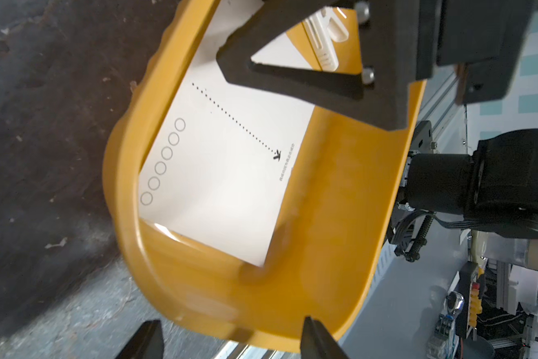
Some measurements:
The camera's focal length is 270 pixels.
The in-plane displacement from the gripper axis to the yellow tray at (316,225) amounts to 62 mm to the right and 25 mm down.
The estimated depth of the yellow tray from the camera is 194 mm.
